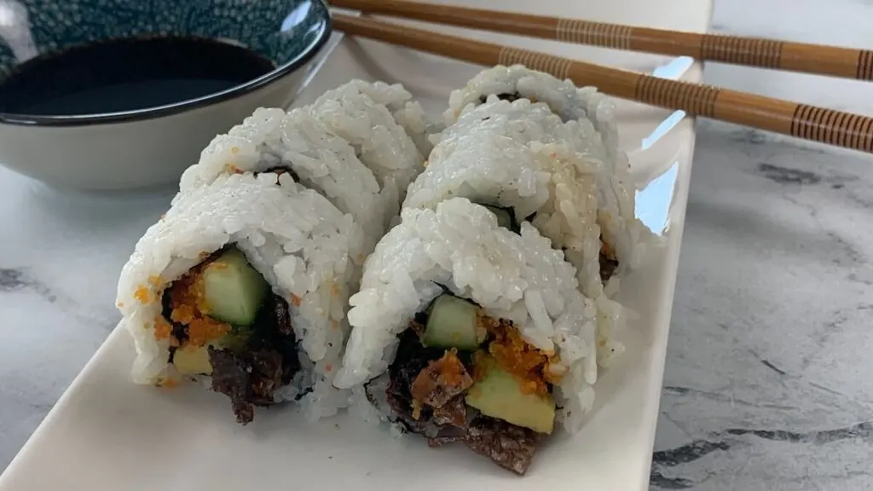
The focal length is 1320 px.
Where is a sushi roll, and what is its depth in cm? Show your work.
Position in the image: (472, 334)
Edge pixels: (375, 250), (577, 428)
Apparent size = √((577 − 375)² + (428 − 250)²) = 269 px
Actual size ≈ 4.7 cm
Depth = focal length × actual size / apparent size = 1320 × 4.7 / 269 = 23.1 cm
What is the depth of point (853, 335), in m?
0.271
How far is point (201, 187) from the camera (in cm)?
25.0
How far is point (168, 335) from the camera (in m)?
0.242
